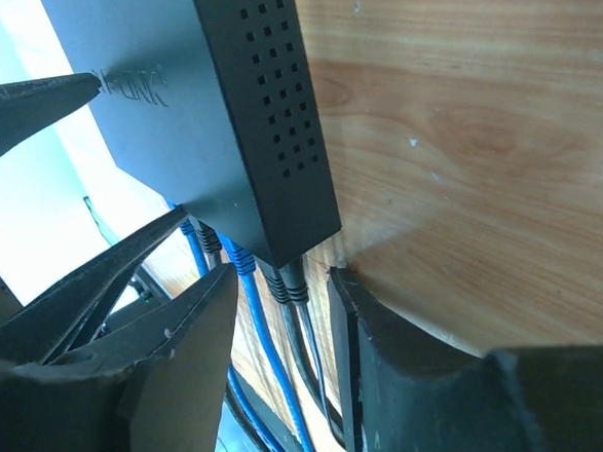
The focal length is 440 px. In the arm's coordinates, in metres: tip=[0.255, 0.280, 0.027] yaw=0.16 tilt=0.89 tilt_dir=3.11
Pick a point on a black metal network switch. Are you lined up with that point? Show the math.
Black metal network switch: at (187, 43)
Where the gripper would land if lowered vertically: (318, 254)
Offset right in the picture: about -0.017 m
Offset up in the picture: about 0.075 m
Picture right, in the arm's axes = (cos(yaw), sin(yaw)) = (cos(0.16), sin(0.16)) = (0.987, 0.159)
Picture up, in the arm's axes = (-sin(yaw), cos(yaw)) = (-0.159, 0.987)
Move = offset right * picture right + offset up * picture up = -0.017 * (0.987, 0.159) + 0.075 * (-0.159, 0.987) = (-0.029, 0.071) m
Target = tip + move = (0.255, 0.280) + (-0.029, 0.071) = (0.226, 0.351) m
Distance to move = sqrt((-0.029)^2 + 0.071^2) = 0.077 m
Lined up (within 0.02 m)? 0.077 >= 0.02, so no
